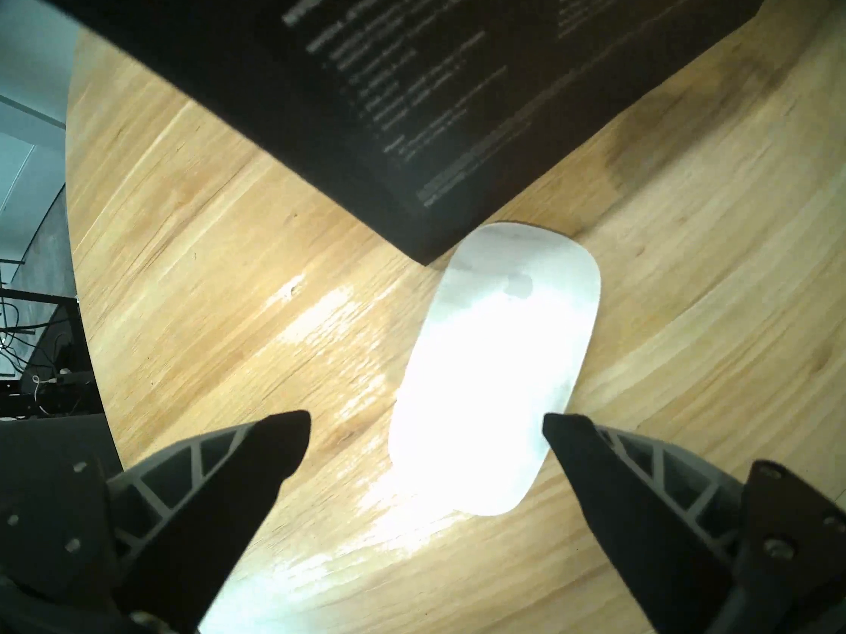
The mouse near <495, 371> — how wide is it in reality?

Probably around 5.8 cm.

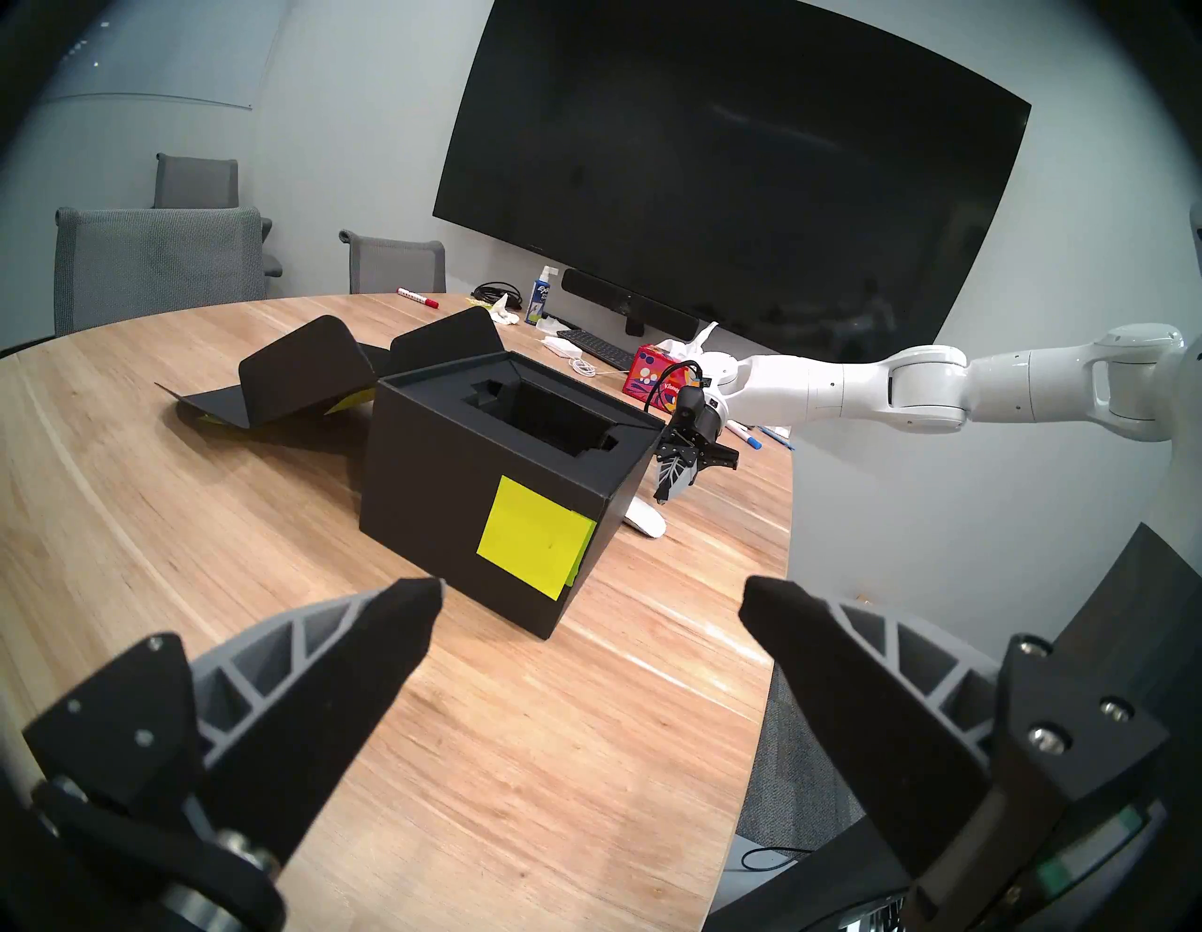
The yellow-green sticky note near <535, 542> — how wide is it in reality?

Probably around 8.0 cm.

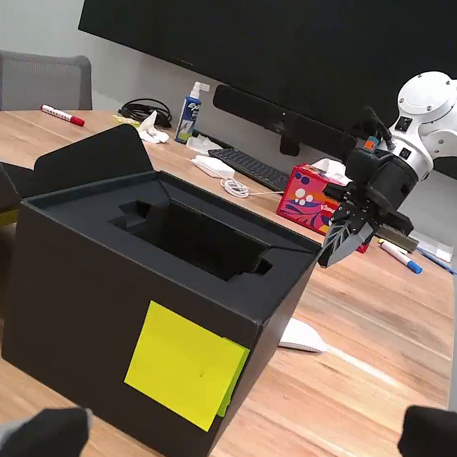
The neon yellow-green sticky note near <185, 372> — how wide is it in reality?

Probably around 8.1 cm.

